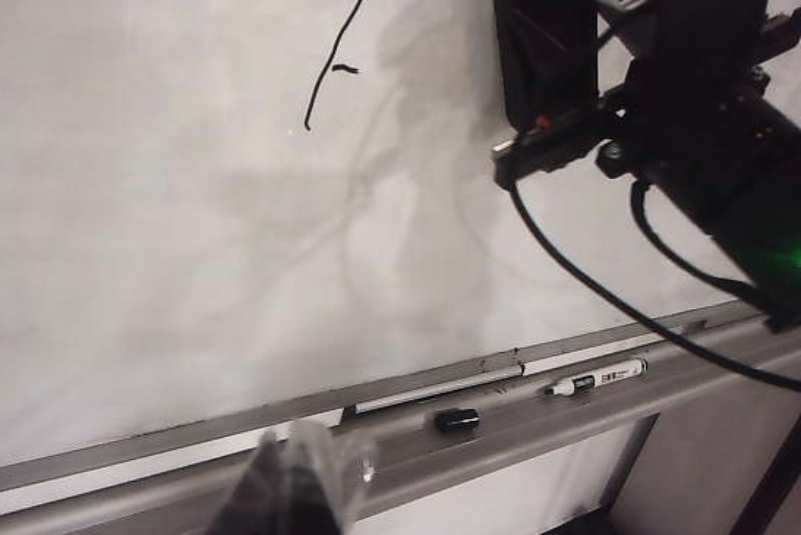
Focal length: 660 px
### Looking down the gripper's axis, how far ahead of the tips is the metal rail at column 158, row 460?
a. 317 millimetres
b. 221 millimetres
b. 221 millimetres

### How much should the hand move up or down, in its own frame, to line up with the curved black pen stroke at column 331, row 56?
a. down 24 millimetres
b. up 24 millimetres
a. down 24 millimetres

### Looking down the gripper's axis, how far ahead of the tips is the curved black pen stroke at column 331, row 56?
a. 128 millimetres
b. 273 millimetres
b. 273 millimetres

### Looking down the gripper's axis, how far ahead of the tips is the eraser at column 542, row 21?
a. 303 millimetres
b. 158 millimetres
a. 303 millimetres

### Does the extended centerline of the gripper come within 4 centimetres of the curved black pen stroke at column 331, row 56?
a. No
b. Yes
b. Yes

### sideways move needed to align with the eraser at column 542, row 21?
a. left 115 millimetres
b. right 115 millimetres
b. right 115 millimetres

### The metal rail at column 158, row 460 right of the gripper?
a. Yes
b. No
b. No

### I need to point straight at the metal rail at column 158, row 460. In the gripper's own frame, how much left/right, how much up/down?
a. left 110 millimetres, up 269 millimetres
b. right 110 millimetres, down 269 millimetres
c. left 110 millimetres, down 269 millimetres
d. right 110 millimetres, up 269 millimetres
c. left 110 millimetres, down 269 millimetres

